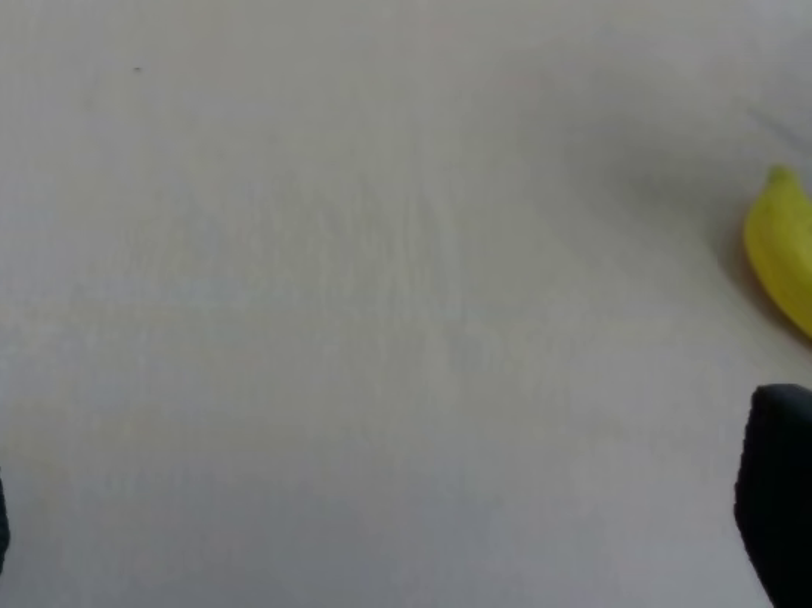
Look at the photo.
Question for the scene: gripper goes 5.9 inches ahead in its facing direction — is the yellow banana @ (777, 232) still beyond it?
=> Yes.
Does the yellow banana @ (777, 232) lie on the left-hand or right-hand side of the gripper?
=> Right.
